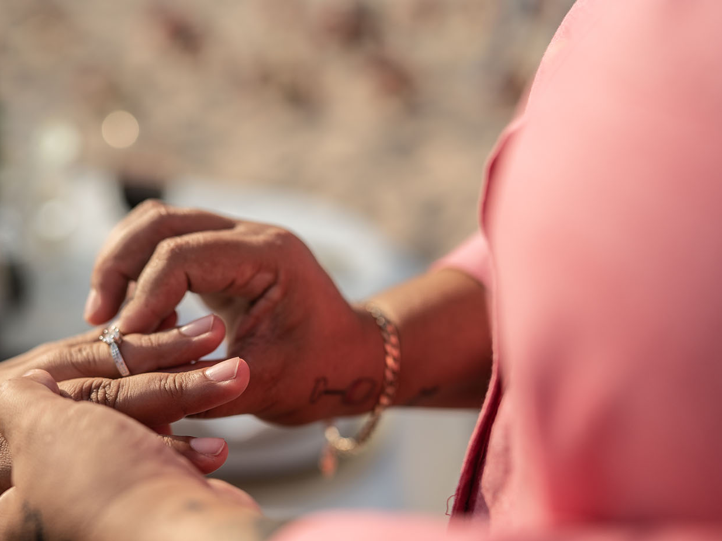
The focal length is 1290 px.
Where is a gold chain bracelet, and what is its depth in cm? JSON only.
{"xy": [376, 411], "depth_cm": 52.8}
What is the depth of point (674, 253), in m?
0.329
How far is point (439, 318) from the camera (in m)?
0.519
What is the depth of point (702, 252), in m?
0.327
